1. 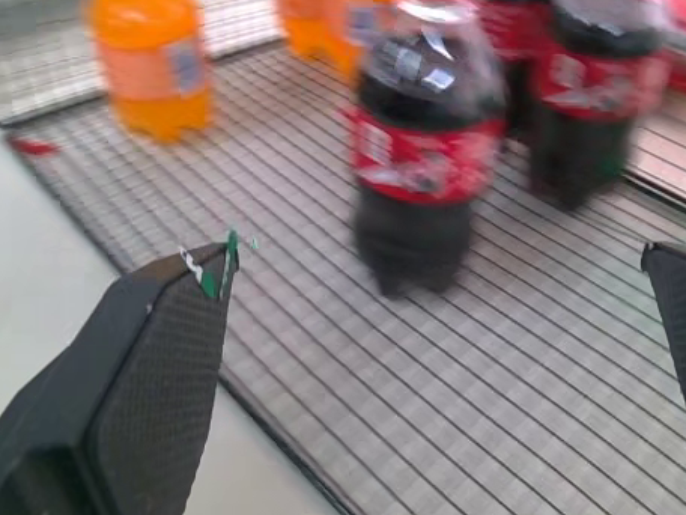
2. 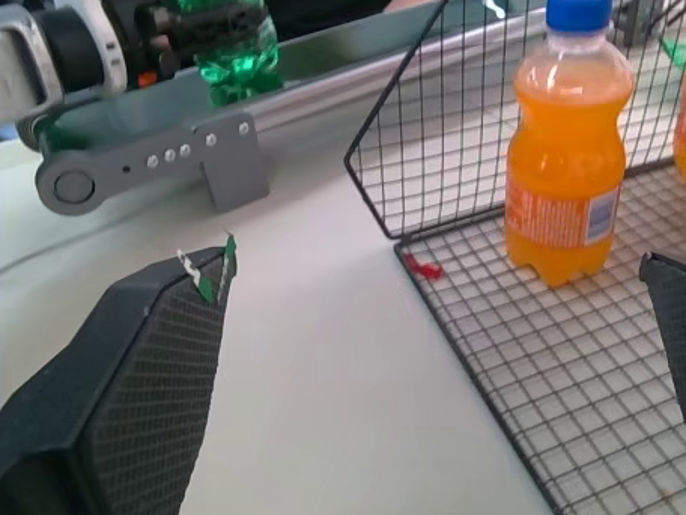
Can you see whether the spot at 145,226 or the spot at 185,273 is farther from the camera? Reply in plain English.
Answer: My answer is the spot at 145,226.
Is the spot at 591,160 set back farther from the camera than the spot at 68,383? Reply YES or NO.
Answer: YES
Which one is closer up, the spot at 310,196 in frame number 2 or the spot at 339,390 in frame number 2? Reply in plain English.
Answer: the spot at 339,390 in frame number 2
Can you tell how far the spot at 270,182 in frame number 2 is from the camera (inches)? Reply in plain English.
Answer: 18 in.
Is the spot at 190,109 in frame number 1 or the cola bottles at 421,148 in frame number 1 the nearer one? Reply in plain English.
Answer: The cola bottles at 421,148 in frame number 1 is nearer the lens.
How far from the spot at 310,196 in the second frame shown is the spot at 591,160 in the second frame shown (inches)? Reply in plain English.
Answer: roughly 9 in
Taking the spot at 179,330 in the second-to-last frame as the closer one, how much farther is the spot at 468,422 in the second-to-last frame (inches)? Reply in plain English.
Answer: Approximately 7 in.
